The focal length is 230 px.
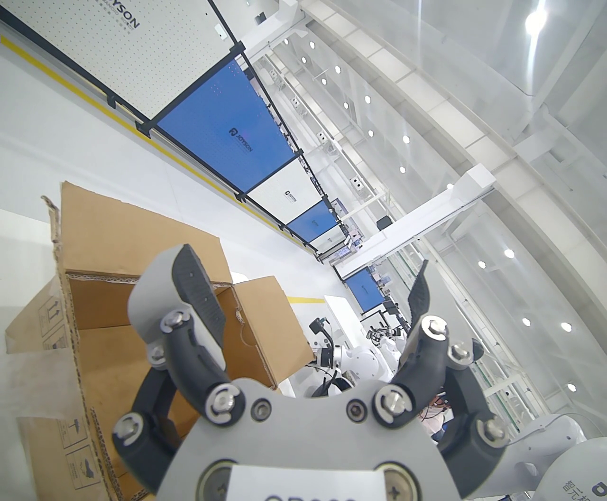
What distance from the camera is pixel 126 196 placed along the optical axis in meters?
1.42

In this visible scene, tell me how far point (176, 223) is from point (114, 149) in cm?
174.8

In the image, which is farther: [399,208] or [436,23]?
[399,208]

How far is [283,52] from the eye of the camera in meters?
6.80

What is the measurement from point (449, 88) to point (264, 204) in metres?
4.83

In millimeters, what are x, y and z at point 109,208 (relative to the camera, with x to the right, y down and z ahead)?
(-282, -60, 304)

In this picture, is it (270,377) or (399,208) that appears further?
(399,208)

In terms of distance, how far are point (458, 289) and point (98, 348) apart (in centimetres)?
792.3

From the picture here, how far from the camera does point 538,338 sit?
5.33 metres

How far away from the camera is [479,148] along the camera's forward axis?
14.700 ft

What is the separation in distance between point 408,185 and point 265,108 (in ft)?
18.21

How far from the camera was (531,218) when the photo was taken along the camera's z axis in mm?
4069

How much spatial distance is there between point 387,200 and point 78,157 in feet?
22.98

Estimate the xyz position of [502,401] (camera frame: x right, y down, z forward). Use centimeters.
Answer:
(513.7, 403.0, 558.6)

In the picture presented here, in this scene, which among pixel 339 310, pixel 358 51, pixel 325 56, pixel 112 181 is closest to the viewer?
pixel 112 181

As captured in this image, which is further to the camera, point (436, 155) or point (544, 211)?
point (436, 155)

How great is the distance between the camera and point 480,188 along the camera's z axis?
431.4 cm

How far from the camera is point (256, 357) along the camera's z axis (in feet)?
1.48

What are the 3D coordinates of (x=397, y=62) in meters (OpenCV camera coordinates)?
(2.058, -4.453, 5.111)

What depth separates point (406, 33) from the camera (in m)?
4.53

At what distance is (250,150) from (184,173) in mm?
861

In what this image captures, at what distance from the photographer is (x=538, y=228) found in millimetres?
4030

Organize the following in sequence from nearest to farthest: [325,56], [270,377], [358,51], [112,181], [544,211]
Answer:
1. [270,377]
2. [112,181]
3. [544,211]
4. [358,51]
5. [325,56]
